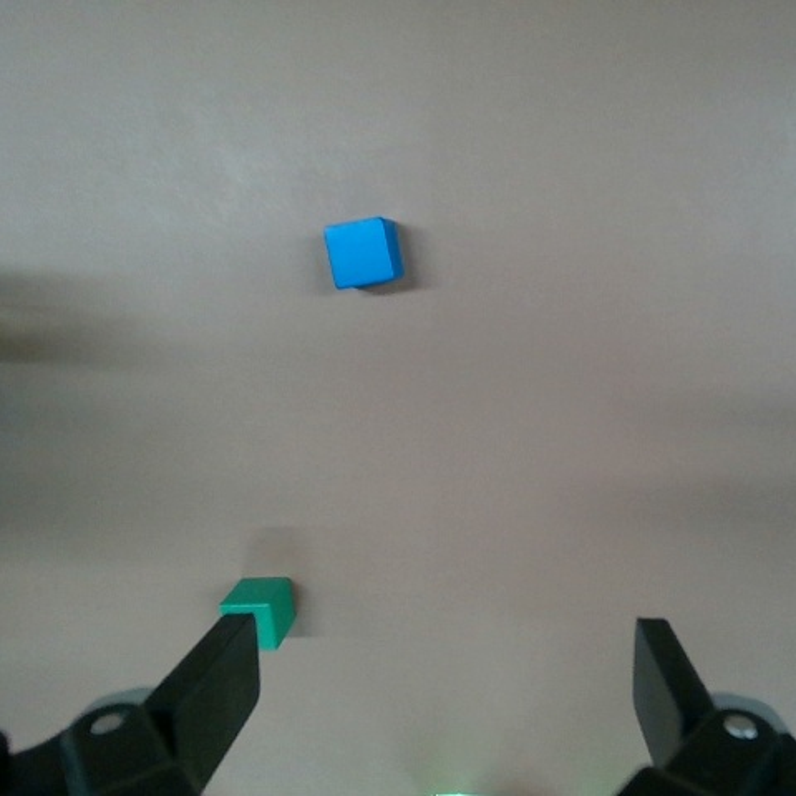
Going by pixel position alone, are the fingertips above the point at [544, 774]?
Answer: Yes.
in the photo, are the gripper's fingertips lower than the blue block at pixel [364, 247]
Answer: Yes.
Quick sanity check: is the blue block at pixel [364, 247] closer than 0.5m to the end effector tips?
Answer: Yes.
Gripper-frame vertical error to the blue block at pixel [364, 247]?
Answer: 0.139m up.
